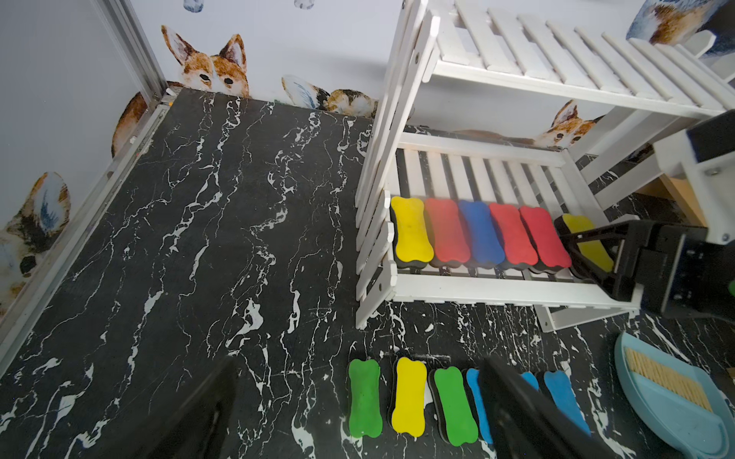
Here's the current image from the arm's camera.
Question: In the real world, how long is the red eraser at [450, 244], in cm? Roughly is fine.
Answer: Around 7 cm long.

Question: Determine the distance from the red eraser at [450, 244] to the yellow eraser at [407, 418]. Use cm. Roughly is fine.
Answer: My estimate is 19 cm.

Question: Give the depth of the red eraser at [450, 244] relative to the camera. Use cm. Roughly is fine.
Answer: Close to 25 cm.

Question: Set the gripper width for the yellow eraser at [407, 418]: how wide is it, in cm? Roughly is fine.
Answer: It measures about 3 cm.

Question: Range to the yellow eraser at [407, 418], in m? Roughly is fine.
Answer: 0.29 m or so.

